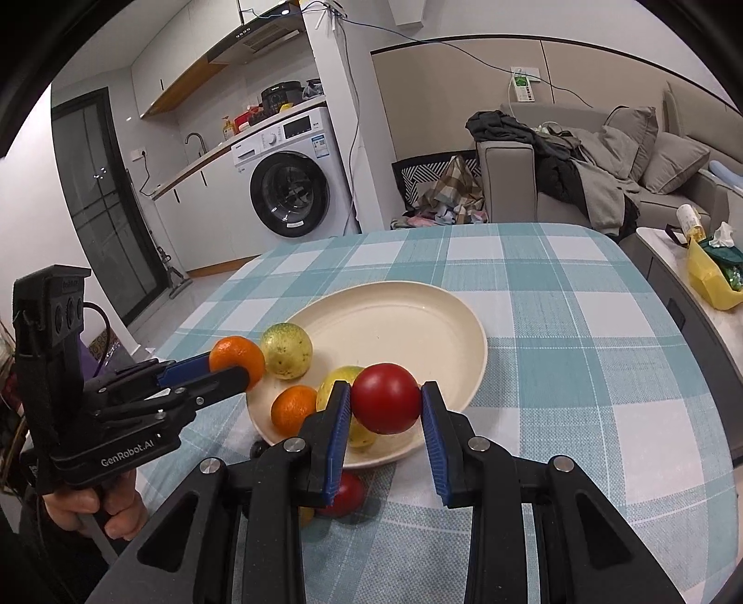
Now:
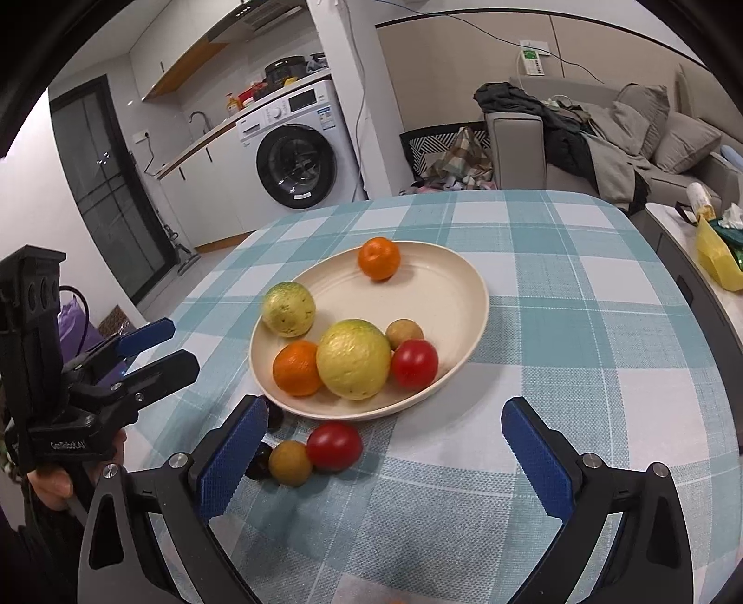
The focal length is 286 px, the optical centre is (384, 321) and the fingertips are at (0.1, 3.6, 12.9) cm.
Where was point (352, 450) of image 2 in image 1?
[353, 497]
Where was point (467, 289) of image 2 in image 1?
[464, 331]
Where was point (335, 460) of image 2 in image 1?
[337, 506]
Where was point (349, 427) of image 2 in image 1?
[350, 475]
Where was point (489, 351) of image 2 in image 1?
[487, 395]
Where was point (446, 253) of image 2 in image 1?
[442, 294]
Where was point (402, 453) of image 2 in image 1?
[403, 498]
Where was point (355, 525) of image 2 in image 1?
[358, 566]
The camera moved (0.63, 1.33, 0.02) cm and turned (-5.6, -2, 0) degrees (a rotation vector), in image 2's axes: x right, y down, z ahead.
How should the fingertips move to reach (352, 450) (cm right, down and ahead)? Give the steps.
Match in image 1: (353, 497)
Lens distortion: too large to triangulate
Depth ≈ 15.2 cm
Right of the camera ≈ -1.8 cm
Down from the camera ≈ 7.4 cm
From the fingertips = (right, down, depth) − fingertips = (-1.8, 7.4, 15.2) − (0.1, 3.6, 12.9) = (-1.9, 3.8, 2.3) cm
Between the fingers? no
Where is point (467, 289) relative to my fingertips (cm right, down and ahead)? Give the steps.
Match in image 1: (464, 331)
Lens distortion: too large to triangulate
Depth ≈ 23.8 cm
Right of the camera ≈ 7.1 cm
Down from the camera ≈ -2.8 cm
From the fingertips = (right, down, depth) − fingertips = (7.1, -2.8, 23.8) − (0.1, 3.6, 12.9) = (7.0, -6.4, 10.9) cm
Between the fingers? no
